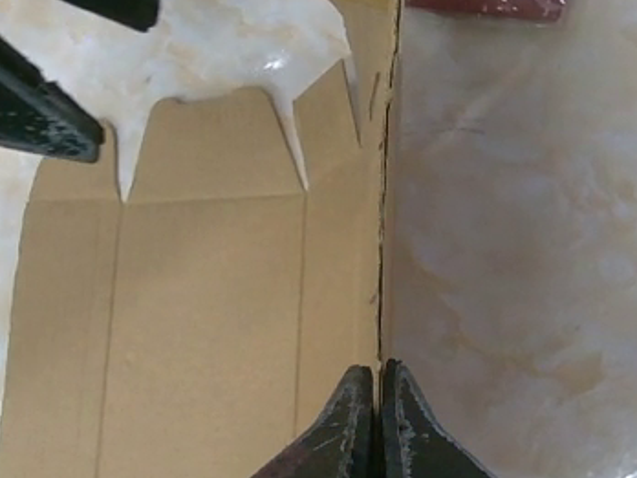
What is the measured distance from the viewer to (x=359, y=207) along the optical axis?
0.308 metres

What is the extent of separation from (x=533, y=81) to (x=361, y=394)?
0.686ft

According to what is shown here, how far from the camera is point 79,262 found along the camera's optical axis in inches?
13.81

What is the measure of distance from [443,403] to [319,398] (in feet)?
0.176

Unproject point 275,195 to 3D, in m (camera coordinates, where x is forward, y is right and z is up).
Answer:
(0.322, -0.018, 0.019)

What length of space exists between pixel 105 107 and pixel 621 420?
0.886ft

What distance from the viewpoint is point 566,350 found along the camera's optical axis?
0.912 feet

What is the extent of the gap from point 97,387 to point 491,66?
0.227m

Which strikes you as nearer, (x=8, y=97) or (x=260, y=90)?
(x=8, y=97)

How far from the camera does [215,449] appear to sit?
319 millimetres

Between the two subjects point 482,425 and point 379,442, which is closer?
point 379,442

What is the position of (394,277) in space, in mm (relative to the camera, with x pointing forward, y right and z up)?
(303, 33, -16)

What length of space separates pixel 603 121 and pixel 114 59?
22.5 cm

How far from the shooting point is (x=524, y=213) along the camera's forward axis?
288 millimetres

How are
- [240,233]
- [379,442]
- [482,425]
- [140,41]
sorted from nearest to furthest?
[379,442] → [482,425] → [240,233] → [140,41]

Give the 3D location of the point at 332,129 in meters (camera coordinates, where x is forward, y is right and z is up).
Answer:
(0.316, 0.007, 0.047)

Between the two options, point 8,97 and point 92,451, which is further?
point 92,451

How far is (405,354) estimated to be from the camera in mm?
299

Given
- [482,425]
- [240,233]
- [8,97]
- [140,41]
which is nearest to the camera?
[8,97]

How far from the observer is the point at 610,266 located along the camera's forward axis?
27.5 cm

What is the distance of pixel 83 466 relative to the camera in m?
0.339

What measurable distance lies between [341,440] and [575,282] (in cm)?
20.6

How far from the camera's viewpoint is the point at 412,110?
307 mm
